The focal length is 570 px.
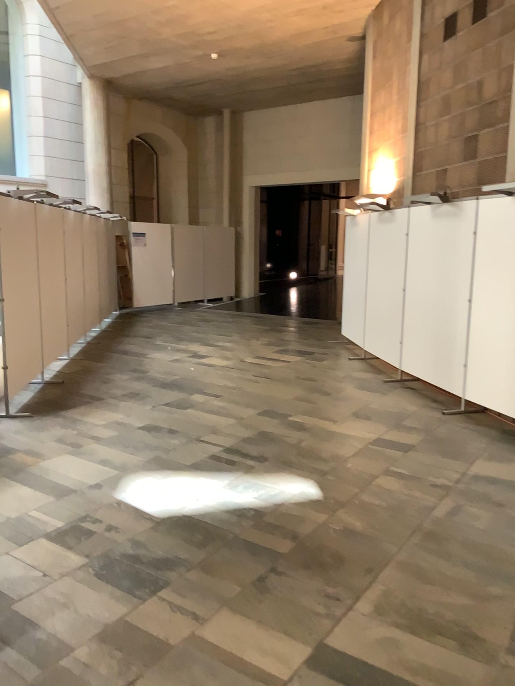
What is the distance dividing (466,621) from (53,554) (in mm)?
1957

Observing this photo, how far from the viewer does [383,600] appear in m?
2.53

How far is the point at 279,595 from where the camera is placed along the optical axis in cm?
256

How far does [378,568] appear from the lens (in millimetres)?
2781

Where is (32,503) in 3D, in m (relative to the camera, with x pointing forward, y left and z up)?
(3.41, 1.34, -1.01)

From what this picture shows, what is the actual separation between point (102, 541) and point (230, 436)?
5.58 feet

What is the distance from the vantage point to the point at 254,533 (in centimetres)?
312

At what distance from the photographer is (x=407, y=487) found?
367 cm

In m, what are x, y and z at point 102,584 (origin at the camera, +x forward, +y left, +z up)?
(2.62, 0.71, -1.14)

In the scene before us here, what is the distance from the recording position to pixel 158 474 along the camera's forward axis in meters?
3.85

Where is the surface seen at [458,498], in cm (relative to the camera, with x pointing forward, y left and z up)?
(354, -125, -101)

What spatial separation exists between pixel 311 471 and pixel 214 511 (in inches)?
33.4

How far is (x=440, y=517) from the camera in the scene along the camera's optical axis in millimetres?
3301

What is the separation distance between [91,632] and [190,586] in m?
0.48

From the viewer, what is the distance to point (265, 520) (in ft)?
10.7

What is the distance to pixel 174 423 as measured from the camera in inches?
190
